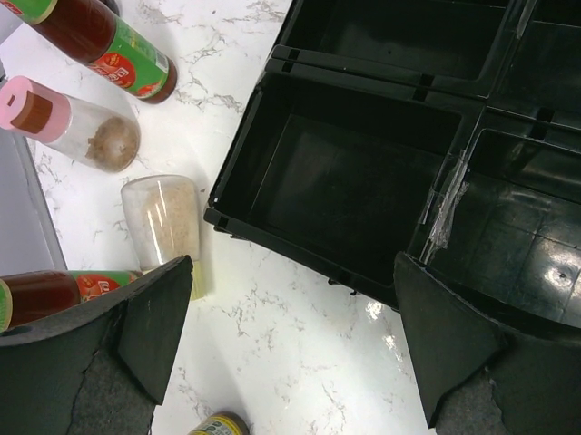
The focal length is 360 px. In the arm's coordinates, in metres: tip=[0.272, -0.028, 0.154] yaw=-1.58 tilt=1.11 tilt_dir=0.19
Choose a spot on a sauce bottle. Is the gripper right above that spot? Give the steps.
Sauce bottle: pixel (89, 33)
Where the gripper would land: (334, 269)
Error right in the picture ≈ -0.186 m
Error up in the picture ≈ 0.188 m
Picture right, in the arm's axes = (cos(yaw), sin(yaw)) = (cos(-1.58), sin(-1.58)) = (-0.009, -1.000)
Picture up, in the arm's axes = (-sin(yaw), cos(yaw)) = (1.000, -0.009)
Move = error right × picture right + error up × picture up = -0.186 × (-0.009, -1.000) + 0.188 × (1.000, -0.009) = (0.190, 0.184) m
Goal = tip + move = (0.272, -0.028) + (0.190, 0.184) = (0.462, 0.156) m
Length of the move = √(0.190² + 0.184²) = 0.264 m
Lined up (within 0.02 m)? 0.264 ≥ 0.02, so no
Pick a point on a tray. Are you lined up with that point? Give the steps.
Tray: pixel (339, 160)
Where the gripper would land: (334, 269)
Error right in the picture ≈ -0.012 m
Error up in the picture ≈ 0.094 m
Picture right, in the arm's axes = (cos(yaw), sin(yaw)) = (cos(-1.58), sin(-1.58)) = (-0.009, -1.000)
Picture up, in the arm's axes = (-sin(yaw), cos(yaw)) = (1.000, -0.009)
Move = error right × picture right + error up × picture up = -0.012 × (-0.009, -1.000) + 0.094 × (1.000, -0.009) = (0.094, 0.011) m
Goal = tip + move = (0.272, -0.028) + (0.094, 0.011) = (0.366, -0.017) m
Length of the move = √(0.094² + 0.011²) = 0.095 m
Lined up (within 0.02 m)? 0.095 ≥ 0.02, so no
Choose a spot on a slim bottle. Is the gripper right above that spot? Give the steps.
Slim bottle: pixel (87, 131)
Where the gripper would land: (334, 269)
Error right in the picture ≈ -0.233 m
Error up in the picture ≈ 0.132 m
Picture right, in the arm's axes = (cos(yaw), sin(yaw)) = (cos(-1.58), sin(-1.58)) = (-0.009, -1.000)
Picture up, in the arm's axes = (-sin(yaw), cos(yaw)) = (1.000, -0.009)
Move = error right × picture right + error up × picture up = -0.233 × (-0.009, -1.000) + 0.132 × (1.000, -0.009) = (0.134, 0.232) m
Goal = tip + move = (0.272, -0.028) + (0.134, 0.232) = (0.406, 0.204) m
Length of the move = √(0.134² + 0.232²) = 0.268 m
Lined up (within 0.02 m)? 0.268 ≥ 0.02, so no
